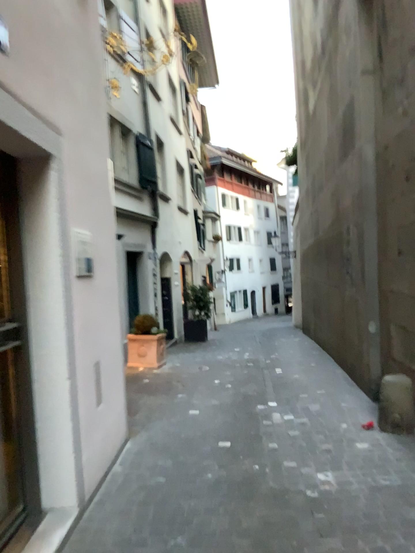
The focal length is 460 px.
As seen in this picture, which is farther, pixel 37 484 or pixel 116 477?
pixel 116 477

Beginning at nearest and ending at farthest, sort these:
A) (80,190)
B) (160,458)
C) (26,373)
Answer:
(26,373), (80,190), (160,458)

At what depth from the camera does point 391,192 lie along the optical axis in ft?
14.5

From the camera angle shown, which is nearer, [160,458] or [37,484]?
[37,484]

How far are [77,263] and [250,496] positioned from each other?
1821 mm

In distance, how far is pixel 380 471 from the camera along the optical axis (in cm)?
319

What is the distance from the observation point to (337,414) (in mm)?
4504

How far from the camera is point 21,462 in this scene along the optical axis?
2.62m

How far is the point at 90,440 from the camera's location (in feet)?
9.84

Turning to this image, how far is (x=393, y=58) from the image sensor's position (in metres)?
4.30

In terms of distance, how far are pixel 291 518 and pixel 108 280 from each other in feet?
7.07

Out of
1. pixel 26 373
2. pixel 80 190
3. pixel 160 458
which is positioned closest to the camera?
pixel 26 373

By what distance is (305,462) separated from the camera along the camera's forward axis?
341 cm

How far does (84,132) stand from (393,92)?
289cm

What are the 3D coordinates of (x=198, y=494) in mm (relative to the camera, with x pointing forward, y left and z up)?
(2926, 49, -1424)

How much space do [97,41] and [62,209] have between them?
6.66 ft

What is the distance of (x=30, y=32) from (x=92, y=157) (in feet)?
3.77

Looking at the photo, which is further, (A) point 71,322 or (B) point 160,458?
(B) point 160,458

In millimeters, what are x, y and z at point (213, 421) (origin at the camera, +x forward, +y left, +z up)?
(4469, -72, -1462)

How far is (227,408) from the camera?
4.89 m

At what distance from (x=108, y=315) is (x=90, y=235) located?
760 mm

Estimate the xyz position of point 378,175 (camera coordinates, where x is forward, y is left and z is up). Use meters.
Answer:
(4.81, -1.79, 1.00)

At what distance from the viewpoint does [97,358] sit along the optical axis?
11.0 ft
